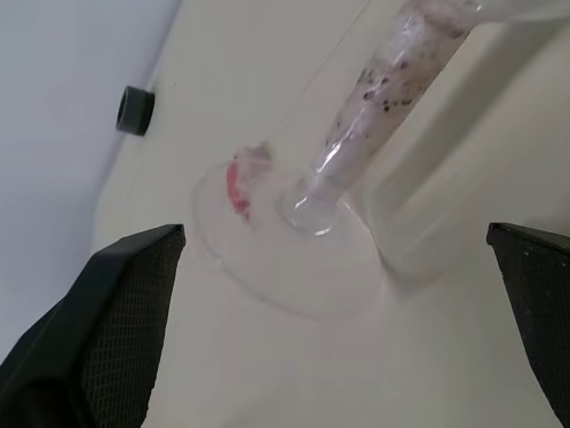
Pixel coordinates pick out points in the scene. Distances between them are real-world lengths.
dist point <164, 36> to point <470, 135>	57.9 centimeters
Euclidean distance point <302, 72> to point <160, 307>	20.2 centimeters
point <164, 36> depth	62.3 centimeters
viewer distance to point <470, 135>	14.1 centimeters
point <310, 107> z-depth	24.2 centimeters
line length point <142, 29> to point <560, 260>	64.6 centimeters
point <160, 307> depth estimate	8.6 centimeters
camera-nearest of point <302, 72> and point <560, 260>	point <560, 260>
